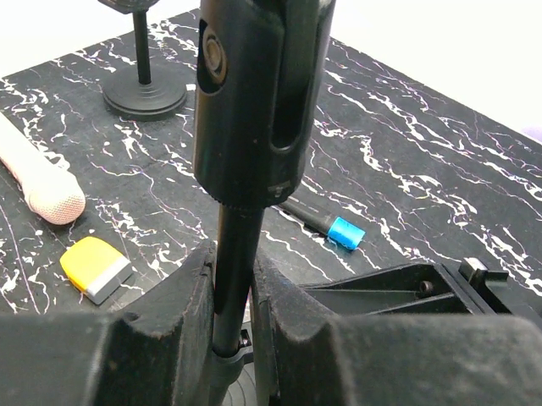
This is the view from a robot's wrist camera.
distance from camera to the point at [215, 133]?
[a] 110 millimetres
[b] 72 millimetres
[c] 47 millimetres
b
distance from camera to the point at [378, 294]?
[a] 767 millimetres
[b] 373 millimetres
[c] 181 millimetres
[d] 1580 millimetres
c
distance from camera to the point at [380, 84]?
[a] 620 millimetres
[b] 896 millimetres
a
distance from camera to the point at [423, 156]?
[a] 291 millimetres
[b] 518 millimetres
b
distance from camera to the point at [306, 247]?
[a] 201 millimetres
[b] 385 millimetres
b
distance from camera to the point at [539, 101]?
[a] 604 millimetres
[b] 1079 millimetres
a
